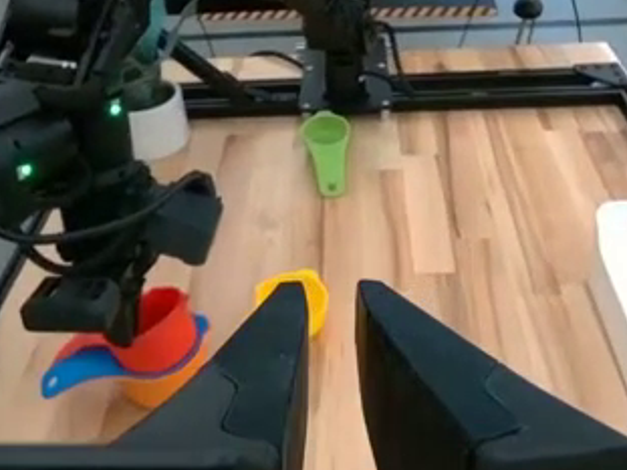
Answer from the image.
How do the point at (299, 170) and the point at (240, 382) compare, which is closer to the camera? Return JSON.
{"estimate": "point at (240, 382)"}
does the point at (476, 214) exceed 0.3 metres in distance from the camera
Return JSON.
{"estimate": true}
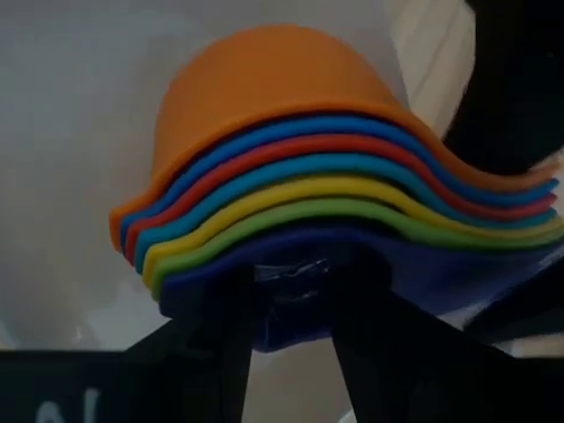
does the point at (41, 282) exceed 0.07 metres in distance from the camera
Return JSON.
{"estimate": true}
